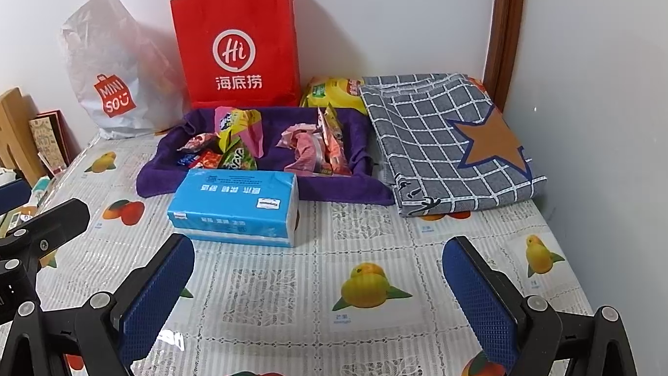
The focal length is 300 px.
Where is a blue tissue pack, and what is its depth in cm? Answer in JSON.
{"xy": [227, 206], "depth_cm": 34.1}
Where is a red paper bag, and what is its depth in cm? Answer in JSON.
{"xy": [235, 33], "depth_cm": 50.5}
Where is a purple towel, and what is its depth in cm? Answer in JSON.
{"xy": [161, 174], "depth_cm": 42.6}
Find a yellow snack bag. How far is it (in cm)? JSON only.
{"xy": [338, 93], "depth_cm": 60.5}
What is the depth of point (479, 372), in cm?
21.0
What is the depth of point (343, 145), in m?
0.52
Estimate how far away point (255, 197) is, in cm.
35.0
